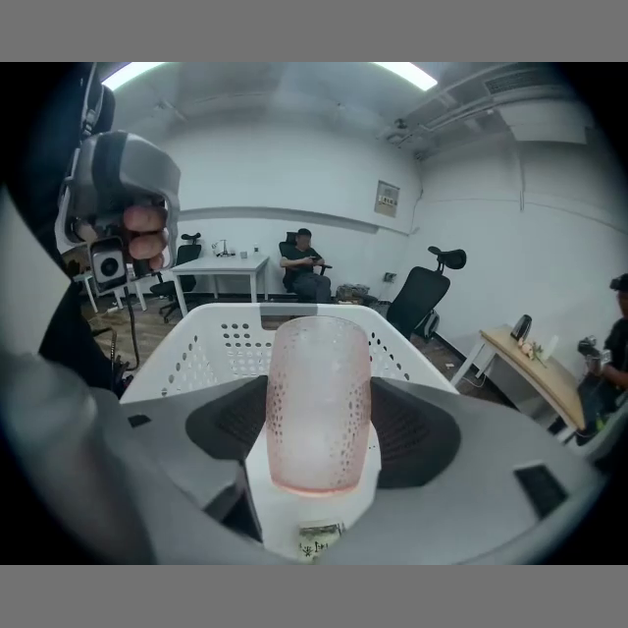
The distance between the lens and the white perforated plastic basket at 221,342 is 0.2 m.
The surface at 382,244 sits 2.5 m from the camera.
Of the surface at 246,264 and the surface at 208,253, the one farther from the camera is the surface at 208,253.
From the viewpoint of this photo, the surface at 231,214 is 1.8 m away.
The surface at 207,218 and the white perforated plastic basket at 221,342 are 2.6 m apart.
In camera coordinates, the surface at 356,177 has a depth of 1.8 m.
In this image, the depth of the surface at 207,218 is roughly 1.8 m.
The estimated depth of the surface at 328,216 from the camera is 2.1 m.
